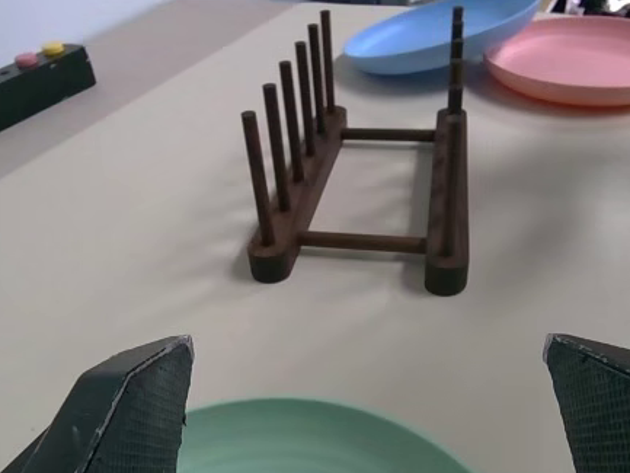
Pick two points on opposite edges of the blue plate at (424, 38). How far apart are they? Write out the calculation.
Actual size ≈ 17.5 cm
Edges: (352, 60), (537, 5)
Size in the image = √((537 - 352)² + (60 - 5)²) = 193 px
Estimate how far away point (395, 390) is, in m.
0.260
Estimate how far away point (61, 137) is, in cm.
54.3
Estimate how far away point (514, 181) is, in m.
0.397
